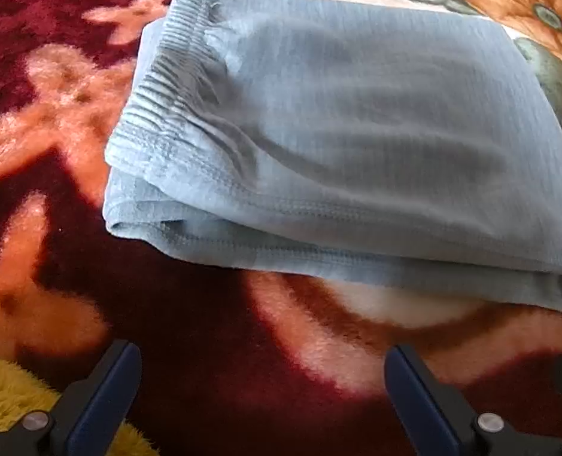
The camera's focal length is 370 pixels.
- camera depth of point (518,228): 15.6 centimeters
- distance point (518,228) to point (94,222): 20.5 centimeters
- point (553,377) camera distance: 14.8 centimeters
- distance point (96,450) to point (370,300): 12.4 centimeters
